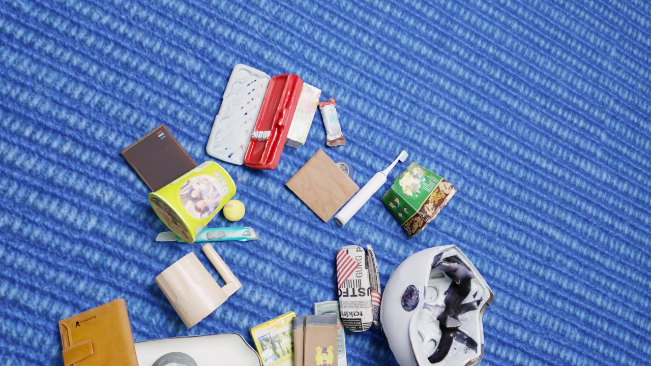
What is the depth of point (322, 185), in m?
0.919
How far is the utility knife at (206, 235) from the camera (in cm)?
86.5
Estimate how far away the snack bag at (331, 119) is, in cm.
97.2
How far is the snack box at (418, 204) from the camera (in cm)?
95.7
